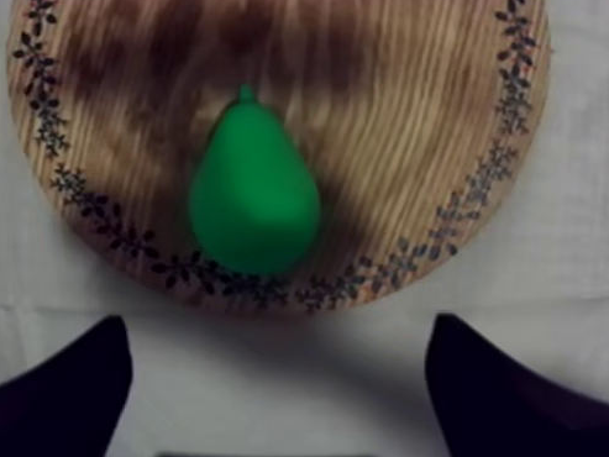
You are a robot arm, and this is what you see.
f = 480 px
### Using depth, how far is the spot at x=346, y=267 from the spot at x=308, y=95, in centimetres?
9.4 centimetres.

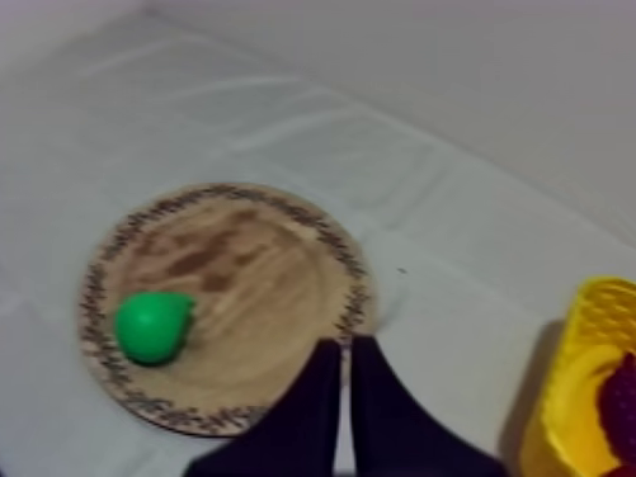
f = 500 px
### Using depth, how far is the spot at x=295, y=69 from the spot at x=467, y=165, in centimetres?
31.5 centimetres.

